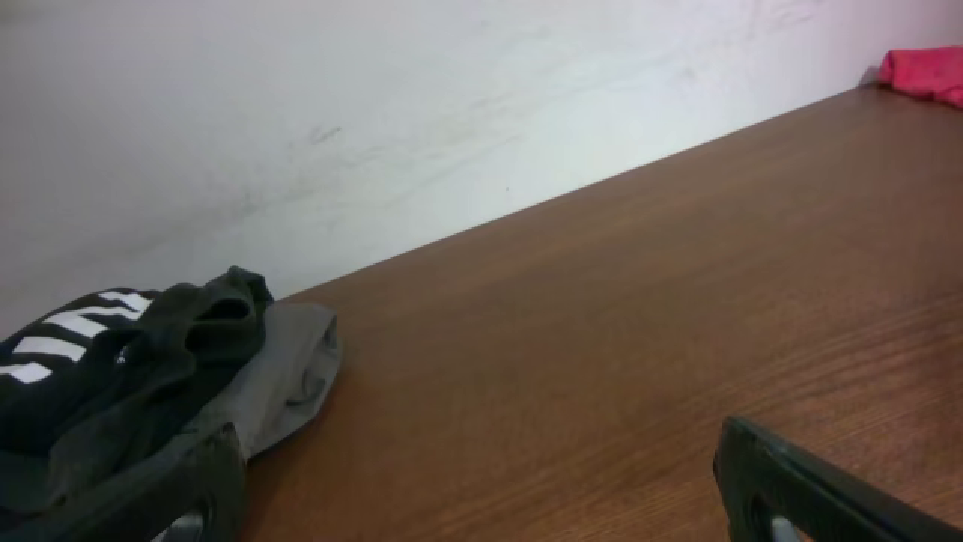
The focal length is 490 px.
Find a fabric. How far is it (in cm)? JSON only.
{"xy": [268, 401], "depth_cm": 34.9}
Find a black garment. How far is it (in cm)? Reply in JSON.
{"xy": [128, 368], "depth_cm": 31.0}
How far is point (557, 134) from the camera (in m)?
0.612
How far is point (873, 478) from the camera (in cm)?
23.6
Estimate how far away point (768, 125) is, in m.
0.648
